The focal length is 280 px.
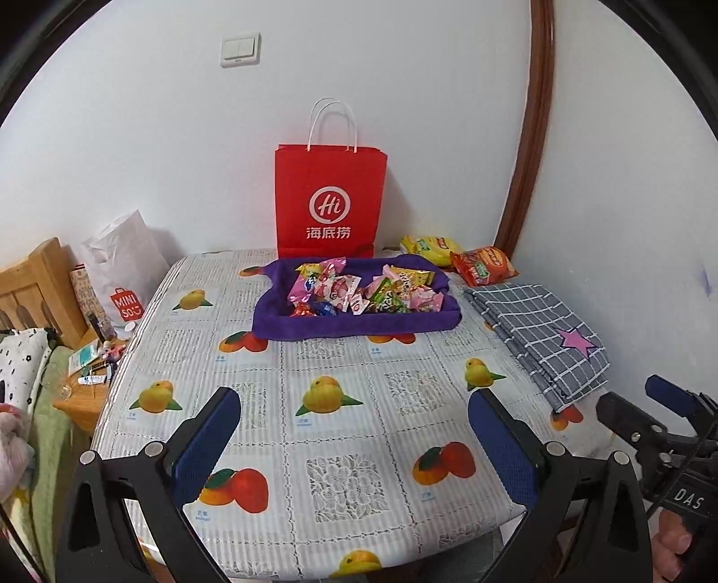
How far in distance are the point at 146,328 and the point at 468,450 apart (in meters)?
0.569

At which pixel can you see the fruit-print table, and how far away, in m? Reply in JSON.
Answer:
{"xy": [340, 394], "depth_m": 0.360}

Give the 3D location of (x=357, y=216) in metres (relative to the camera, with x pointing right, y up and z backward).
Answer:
(0.006, 0.208, -0.574)

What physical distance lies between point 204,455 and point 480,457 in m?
0.331

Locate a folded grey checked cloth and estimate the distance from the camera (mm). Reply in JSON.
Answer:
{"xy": [538, 331], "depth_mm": 465}

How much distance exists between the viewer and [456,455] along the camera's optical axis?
0.291 m

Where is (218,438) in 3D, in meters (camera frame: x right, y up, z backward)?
(-0.050, -0.047, -0.085)

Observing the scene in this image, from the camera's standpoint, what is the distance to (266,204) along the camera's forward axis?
62.5 cm

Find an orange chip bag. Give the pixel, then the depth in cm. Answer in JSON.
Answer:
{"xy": [484, 264], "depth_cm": 63.2}

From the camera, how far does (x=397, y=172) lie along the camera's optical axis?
638mm

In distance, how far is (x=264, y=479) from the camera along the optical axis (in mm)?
250

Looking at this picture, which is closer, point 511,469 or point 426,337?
point 511,469

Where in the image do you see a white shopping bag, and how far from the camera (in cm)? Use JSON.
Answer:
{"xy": [126, 269], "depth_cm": 47.4}

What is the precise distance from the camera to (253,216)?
25.11 inches

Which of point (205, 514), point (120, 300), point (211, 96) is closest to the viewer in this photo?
point (205, 514)

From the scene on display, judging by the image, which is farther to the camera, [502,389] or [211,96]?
[211,96]

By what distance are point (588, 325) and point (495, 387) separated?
417mm

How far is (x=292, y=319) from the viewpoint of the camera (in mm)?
424

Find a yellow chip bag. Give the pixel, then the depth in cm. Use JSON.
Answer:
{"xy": [429, 247], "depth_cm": 68.0}

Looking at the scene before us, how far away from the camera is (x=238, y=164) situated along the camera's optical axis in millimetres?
543

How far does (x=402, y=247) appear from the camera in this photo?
0.735m

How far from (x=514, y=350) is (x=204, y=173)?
77.4 cm

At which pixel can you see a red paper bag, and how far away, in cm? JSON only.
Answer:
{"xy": [330, 202], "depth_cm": 54.1}
